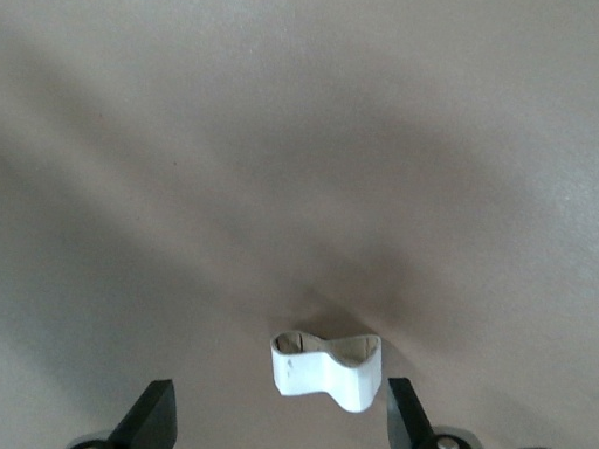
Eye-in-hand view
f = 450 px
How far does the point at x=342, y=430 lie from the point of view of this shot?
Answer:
around 22.0cm
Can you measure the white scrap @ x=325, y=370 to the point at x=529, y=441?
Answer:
around 9.5cm
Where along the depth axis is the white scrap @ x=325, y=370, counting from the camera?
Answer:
around 18.6cm
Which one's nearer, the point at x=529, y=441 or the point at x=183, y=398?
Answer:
the point at x=529, y=441
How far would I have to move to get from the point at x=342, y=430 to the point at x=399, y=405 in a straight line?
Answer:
around 10.3cm
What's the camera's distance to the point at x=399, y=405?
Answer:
around 13.0cm
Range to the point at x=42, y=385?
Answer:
around 28.6cm
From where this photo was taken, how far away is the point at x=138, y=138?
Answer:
around 24.2cm
